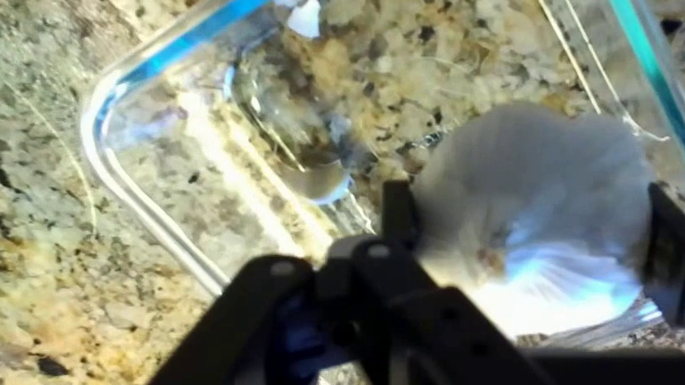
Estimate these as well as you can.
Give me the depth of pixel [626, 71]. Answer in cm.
21.5
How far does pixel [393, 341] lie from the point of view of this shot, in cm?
10.3
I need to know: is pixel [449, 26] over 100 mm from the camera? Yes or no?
yes
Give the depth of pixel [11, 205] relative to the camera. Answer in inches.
11.5
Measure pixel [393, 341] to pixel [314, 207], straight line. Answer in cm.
16.6
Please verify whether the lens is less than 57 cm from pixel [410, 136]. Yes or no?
yes
